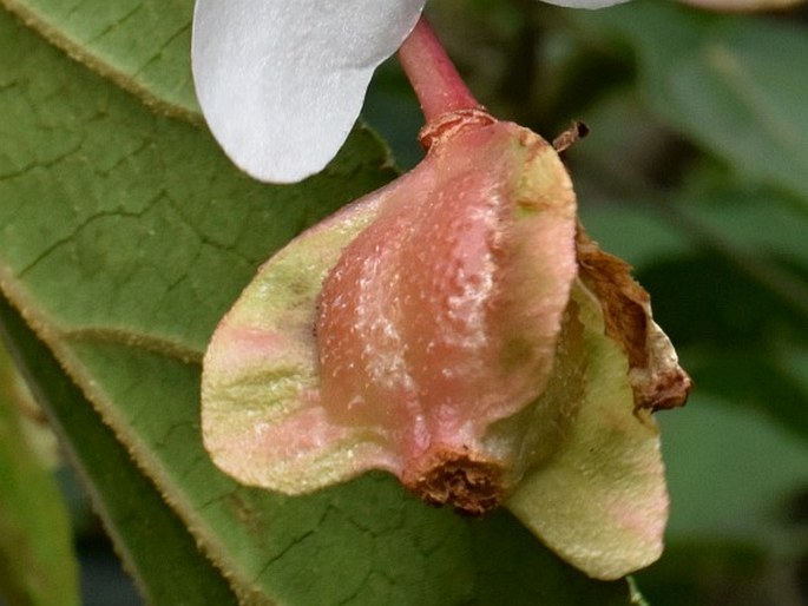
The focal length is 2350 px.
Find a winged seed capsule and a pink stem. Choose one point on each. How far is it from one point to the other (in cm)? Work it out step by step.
Winged seed capsule: at (457, 355), depth ≈ 9.3 cm
Pink stem: at (433, 74), depth ≈ 10.5 cm
Gap in the image plane ≈ 1.2 cm
Depth gap = 10.5 - 9.3 = 1.2 cm
Distance = √(gap in the image plane² + depth gap²) = √(1.2² + 1.2²) = 1.7 cm
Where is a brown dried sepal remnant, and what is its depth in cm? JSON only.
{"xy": [632, 328], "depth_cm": 9.7}
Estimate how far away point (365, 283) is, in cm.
9.6
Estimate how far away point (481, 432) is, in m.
0.093
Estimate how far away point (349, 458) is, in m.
0.097
